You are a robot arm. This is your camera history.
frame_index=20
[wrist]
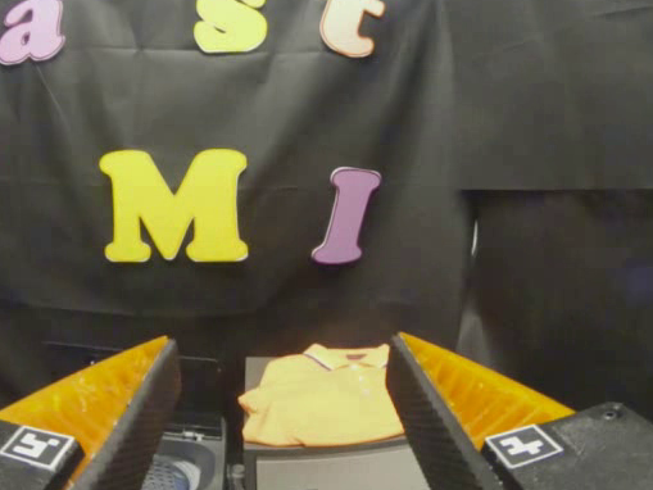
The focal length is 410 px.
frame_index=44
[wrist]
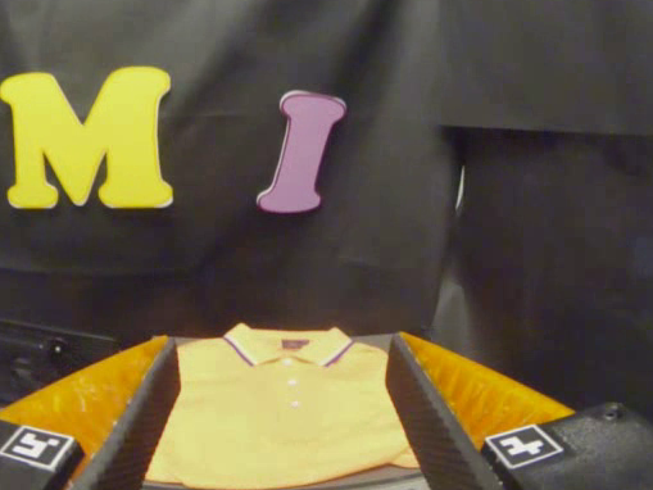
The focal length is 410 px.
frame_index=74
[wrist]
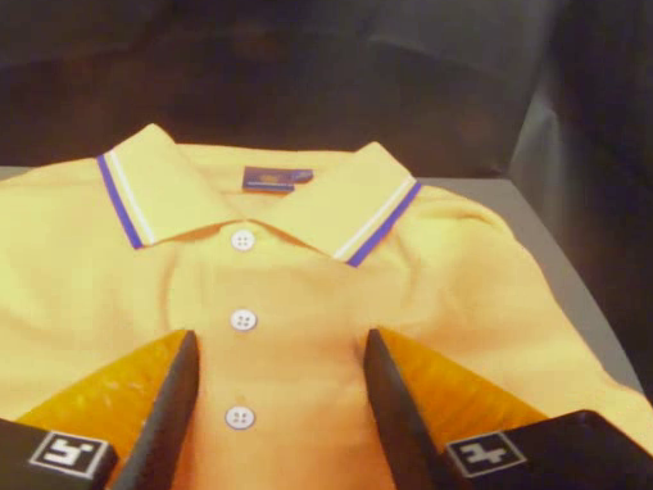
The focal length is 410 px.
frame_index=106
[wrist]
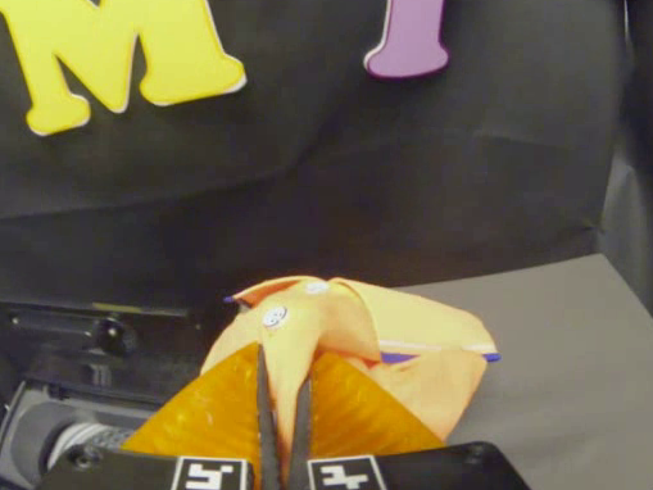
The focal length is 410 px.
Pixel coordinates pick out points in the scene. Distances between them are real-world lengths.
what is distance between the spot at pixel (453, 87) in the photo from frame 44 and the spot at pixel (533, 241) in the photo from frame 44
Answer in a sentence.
Measured in 3D, the distance from the spot at pixel (453, 87) in the photo from frame 44 to the spot at pixel (533, 241) in the photo from frame 44 is 15.7 inches.
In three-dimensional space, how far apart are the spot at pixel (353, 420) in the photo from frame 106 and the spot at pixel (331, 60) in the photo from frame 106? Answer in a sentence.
The actual distance between the spot at pixel (353, 420) in the photo from frame 106 and the spot at pixel (331, 60) in the photo from frame 106 is close to 21.5 inches.
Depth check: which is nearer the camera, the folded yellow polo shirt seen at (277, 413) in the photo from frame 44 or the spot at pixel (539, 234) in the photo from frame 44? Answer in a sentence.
In the comparison between the folded yellow polo shirt seen at (277, 413) in the photo from frame 44 and the spot at pixel (539, 234) in the photo from frame 44, the closer to the camera is the folded yellow polo shirt seen at (277, 413) in the photo from frame 44.
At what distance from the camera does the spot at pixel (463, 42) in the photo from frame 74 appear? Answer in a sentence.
The picture puts the spot at pixel (463, 42) in the photo from frame 74 at a depth of 18.2 inches.
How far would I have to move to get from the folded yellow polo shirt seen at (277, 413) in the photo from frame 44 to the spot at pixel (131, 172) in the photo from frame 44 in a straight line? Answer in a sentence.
Going straight from the folded yellow polo shirt seen at (277, 413) in the photo from frame 44 to the spot at pixel (131, 172) in the photo from frame 44 covers 23.1 inches.
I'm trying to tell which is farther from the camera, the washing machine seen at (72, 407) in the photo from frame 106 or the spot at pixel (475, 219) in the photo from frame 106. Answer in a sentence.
Of the pair the washing machine seen at (72, 407) in the photo from frame 106 and the spot at pixel (475, 219) in the photo from frame 106, the one farther out is the spot at pixel (475, 219) in the photo from frame 106.
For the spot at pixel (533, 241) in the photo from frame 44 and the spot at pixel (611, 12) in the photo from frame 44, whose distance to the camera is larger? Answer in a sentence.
Between the spot at pixel (533, 241) in the photo from frame 44 and the spot at pixel (611, 12) in the photo from frame 44, the greater distance from the camera belongs to the spot at pixel (533, 241) in the photo from frame 44.
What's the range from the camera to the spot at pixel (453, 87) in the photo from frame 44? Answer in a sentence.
The spot at pixel (453, 87) in the photo from frame 44 appears at a camera distance of 30.9 inches.
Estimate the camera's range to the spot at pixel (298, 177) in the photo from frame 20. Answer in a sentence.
Relative to the camera, the spot at pixel (298, 177) in the photo from frame 20 sits at a depth of 40.4 inches.
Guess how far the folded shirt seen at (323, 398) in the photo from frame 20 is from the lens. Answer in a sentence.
The range from the camera to the folded shirt seen at (323, 398) in the photo from frame 20 is 24.4 inches.
